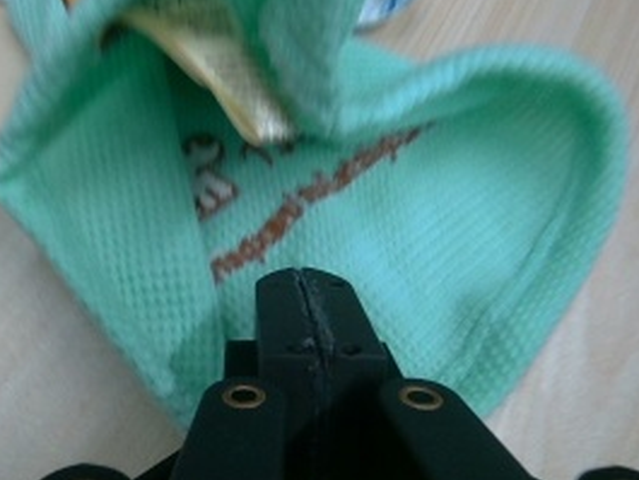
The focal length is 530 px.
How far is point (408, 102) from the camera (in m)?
0.112
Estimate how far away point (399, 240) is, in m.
0.112
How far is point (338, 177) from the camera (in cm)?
11.4
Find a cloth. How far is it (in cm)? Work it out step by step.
Location: (440, 191)
Edges: (6, 207), (616, 207)
Span in the image = 616 − 6 = 610 px
Actual span ≈ 13.0 cm
Distance from the camera = focal length × actual span ÷ span in the image = 530 × 13.0 ÷ 610 = 11.3 cm
